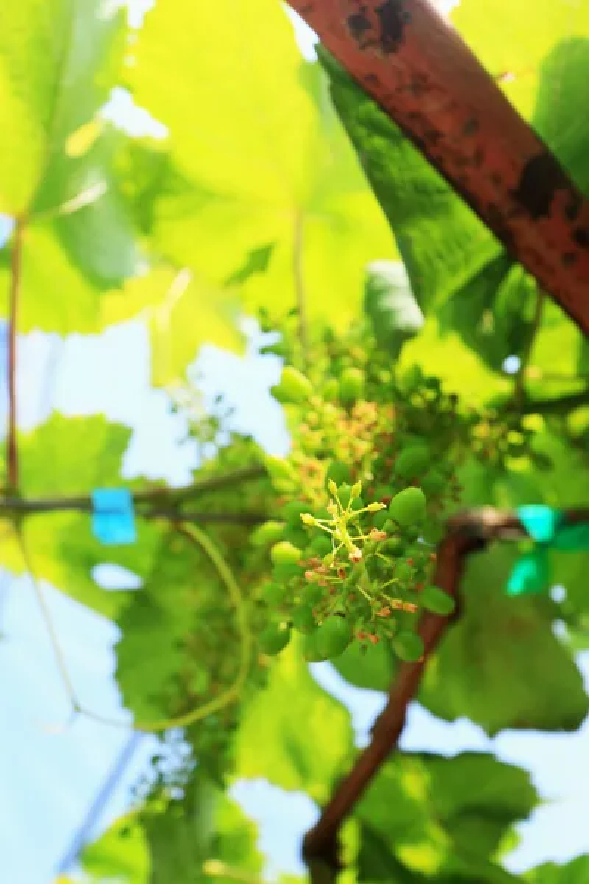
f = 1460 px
From the lens, the blue plastic tie near 114,516 is about 66.4 centimetres away.
In reality, the brown branch near 389,716 is 1.1 centimetres wide.
Relative to the camera, the brown branch near 389,716 sits at a depth of 65.4 centimetres.
Measured across, the blue plastic tie near 114,516 comes to 2.7 centimetres.
